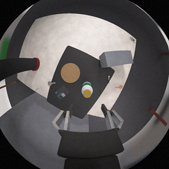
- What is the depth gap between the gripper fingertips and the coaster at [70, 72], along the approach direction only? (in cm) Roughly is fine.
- 16 centimetres from the fingertips.
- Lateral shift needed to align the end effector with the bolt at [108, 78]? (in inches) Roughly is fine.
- 5 inches to the right, more or less.
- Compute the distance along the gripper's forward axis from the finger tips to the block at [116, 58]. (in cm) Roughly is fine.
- The block at [116, 58] is 7 centimetres ahead.
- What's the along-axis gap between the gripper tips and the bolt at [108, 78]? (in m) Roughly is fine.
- Roughly 0.15 metres.
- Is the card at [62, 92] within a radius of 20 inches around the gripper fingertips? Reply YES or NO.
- YES
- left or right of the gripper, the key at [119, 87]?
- That's right.
